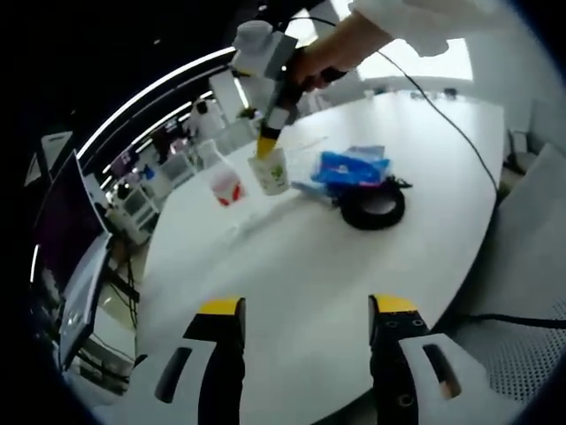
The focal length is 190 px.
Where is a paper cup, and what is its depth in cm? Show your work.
Position in the image: (270, 170)
Edges: (257, 178), (286, 167)
Size in the image = √((286 − 257)² + (178 − 167)²) = 31 px
Real size ≈ 5.2 cm
Depth = focal length × real size / size in the image = 190 × 5.2 / 31 = 31.9 cm
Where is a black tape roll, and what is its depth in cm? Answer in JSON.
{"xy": [352, 201], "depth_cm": 29.4}
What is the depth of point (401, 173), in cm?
32.7
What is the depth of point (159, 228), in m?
0.559
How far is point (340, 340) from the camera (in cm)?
15.4
